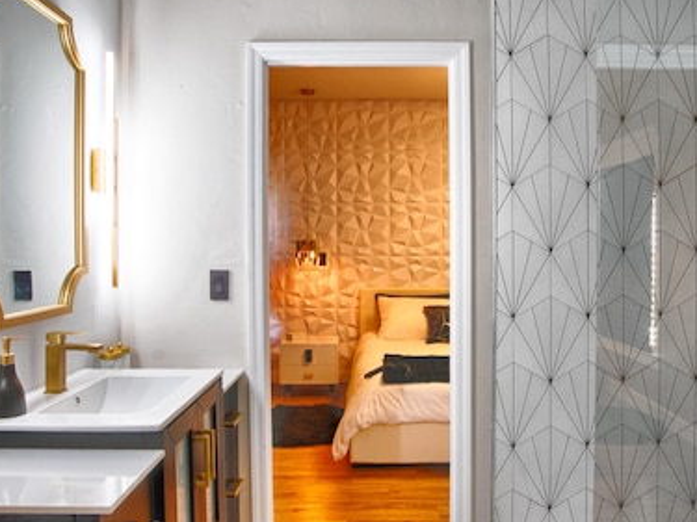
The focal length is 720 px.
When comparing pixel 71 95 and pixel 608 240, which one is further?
pixel 71 95

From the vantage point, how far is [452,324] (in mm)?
2748

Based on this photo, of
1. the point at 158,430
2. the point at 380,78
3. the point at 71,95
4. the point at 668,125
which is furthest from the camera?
the point at 380,78

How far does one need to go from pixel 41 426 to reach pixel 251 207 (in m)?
1.17

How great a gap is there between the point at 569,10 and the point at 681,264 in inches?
56.8

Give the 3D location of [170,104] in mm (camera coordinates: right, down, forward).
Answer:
(-659, -582, 2765)

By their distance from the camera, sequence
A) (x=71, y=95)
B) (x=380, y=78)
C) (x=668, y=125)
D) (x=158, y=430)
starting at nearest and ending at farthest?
(x=668, y=125) < (x=158, y=430) < (x=71, y=95) < (x=380, y=78)

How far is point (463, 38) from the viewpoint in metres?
2.67

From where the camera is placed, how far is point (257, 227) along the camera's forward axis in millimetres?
2731

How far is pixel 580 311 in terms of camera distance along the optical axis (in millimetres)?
2577

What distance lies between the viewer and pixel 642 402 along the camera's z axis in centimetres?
153

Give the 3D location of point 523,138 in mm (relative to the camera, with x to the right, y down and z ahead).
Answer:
(638, -447, 2601)

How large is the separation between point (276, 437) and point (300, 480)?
0.82 metres

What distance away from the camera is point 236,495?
2.63 metres

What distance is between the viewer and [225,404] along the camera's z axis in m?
2.60

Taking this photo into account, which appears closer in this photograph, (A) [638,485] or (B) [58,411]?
(A) [638,485]

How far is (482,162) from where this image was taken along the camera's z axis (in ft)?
8.72

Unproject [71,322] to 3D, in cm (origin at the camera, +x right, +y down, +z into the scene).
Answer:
(-87, 20, 237)

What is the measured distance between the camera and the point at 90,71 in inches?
99.5

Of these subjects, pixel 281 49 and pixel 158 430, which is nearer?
pixel 158 430

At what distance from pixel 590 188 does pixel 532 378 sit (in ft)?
2.35

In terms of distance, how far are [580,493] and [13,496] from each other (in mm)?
1891

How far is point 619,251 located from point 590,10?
740mm
